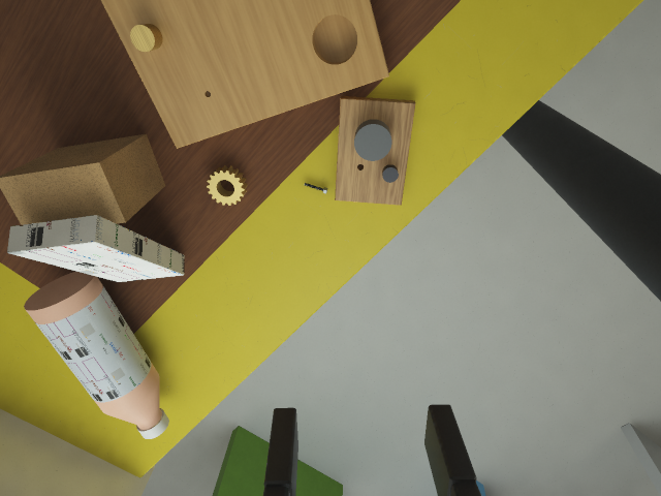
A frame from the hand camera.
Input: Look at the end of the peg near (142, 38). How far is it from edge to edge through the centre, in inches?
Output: 0.6
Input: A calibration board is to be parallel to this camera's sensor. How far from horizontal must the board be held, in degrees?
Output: 30
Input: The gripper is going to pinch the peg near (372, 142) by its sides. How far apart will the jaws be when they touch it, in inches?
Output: 1.0
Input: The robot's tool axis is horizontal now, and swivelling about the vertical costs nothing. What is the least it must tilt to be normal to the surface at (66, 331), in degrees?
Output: 72
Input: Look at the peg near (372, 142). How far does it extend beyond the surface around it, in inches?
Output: 0.6
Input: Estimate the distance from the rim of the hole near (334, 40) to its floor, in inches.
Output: 0.4
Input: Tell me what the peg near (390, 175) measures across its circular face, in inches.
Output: 0.5
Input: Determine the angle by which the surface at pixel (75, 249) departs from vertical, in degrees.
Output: 46
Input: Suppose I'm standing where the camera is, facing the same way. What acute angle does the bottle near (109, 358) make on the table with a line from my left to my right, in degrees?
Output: 74
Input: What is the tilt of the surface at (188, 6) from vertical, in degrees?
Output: 90
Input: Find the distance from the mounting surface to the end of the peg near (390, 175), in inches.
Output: 0.3
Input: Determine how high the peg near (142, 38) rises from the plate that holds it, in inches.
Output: 0.5
